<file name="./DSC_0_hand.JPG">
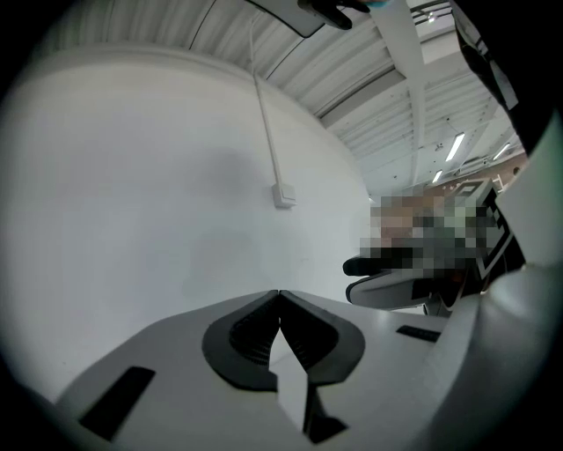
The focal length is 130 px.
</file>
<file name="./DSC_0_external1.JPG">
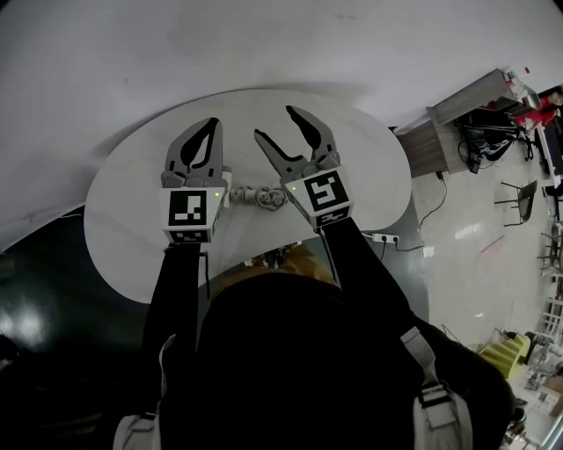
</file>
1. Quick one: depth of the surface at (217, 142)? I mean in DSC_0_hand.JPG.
38.3 cm
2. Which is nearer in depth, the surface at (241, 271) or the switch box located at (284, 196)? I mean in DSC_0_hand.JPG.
The surface at (241, 271)
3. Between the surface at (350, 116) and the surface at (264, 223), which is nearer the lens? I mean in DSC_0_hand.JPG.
The surface at (264, 223)
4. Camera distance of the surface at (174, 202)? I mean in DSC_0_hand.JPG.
27.5 cm
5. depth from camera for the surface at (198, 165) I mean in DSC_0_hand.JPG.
33.0 cm
